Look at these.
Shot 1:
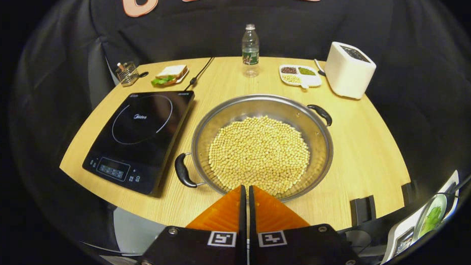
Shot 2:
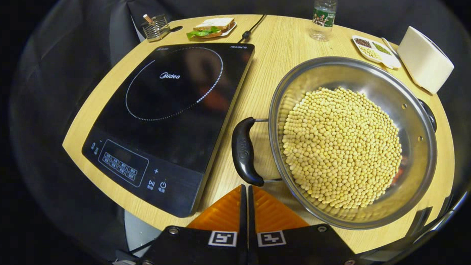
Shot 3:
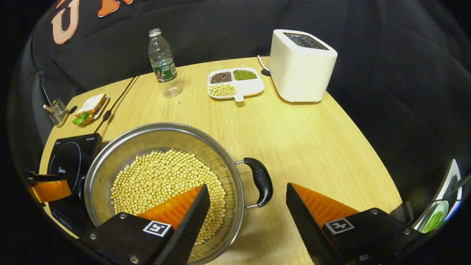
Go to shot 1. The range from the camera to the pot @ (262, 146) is 35.0 centimeters.
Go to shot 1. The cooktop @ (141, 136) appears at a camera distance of 34.5 centimeters.
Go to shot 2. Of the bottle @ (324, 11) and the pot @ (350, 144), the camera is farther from the bottle.
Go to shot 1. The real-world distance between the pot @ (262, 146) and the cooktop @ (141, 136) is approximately 28.6 centimeters.
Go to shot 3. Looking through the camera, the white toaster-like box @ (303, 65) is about 26.9 centimeters away.
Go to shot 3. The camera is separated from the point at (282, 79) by 33.5 centimeters.
